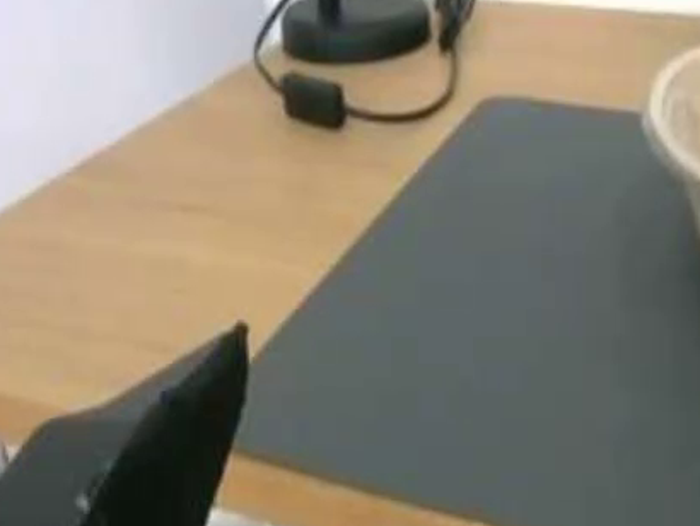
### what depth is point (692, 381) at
37.0 centimeters.

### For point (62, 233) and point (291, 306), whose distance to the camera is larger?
Point (62, 233).

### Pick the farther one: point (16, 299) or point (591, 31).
Point (591, 31).

